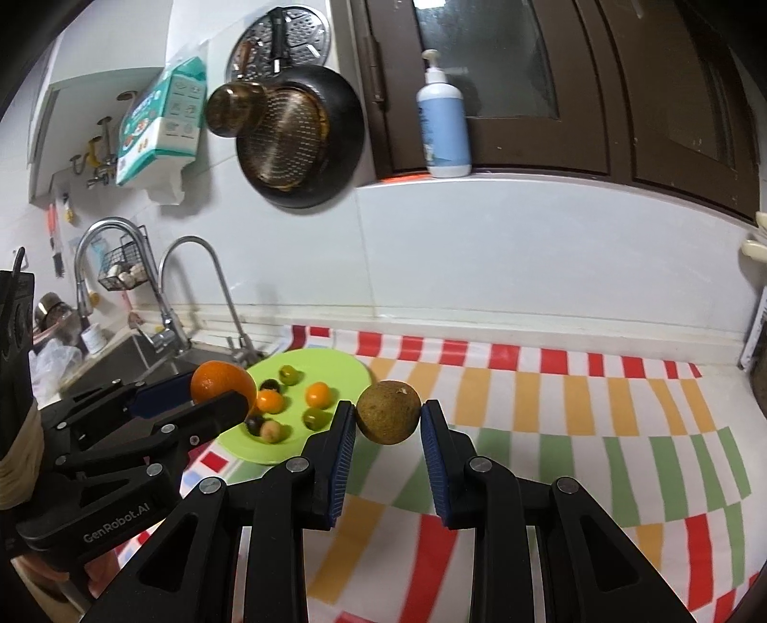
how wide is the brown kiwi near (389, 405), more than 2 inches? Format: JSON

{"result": false}

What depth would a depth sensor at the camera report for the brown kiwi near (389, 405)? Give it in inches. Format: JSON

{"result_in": 4.4}

